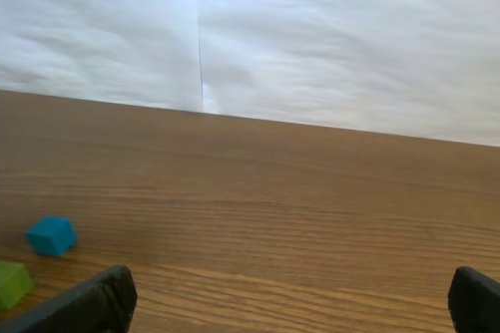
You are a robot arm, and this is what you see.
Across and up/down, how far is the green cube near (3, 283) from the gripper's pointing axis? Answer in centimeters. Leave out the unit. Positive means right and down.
[-22.8, 11.7]
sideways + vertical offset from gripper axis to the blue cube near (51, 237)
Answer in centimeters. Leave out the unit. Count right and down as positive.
[-22.9, 11.6]
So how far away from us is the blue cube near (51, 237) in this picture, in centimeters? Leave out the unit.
30.5
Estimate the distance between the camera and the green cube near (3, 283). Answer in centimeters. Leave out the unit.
25.5
